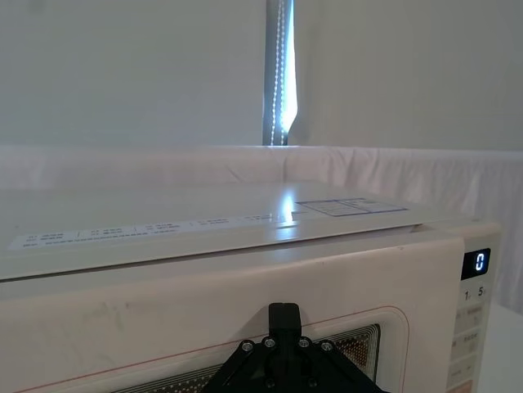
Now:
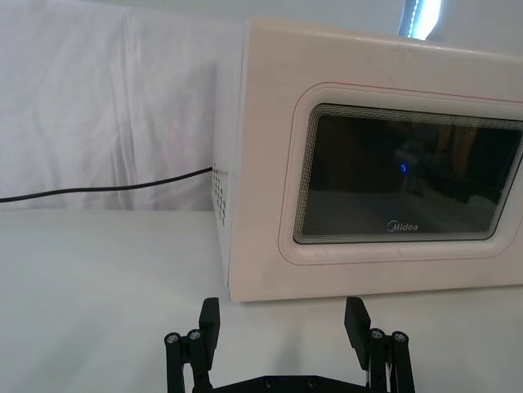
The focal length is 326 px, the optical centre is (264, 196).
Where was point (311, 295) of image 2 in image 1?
out of view
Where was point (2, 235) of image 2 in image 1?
out of view
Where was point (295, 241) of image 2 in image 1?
out of view
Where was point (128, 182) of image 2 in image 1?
out of view
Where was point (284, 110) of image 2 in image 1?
out of view
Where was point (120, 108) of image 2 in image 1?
out of view
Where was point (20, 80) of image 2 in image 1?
out of view
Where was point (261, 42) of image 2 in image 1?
out of view
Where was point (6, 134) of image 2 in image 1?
out of view
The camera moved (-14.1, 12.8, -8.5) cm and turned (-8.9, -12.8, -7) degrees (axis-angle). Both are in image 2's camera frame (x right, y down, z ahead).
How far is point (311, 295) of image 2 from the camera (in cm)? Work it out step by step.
Same point in image 1: out of view, so can't triangulate
Depth ≈ 31.3 cm
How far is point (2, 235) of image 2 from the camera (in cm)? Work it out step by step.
Same point in image 1: out of view, so can't triangulate
Depth ≈ 40.9 cm
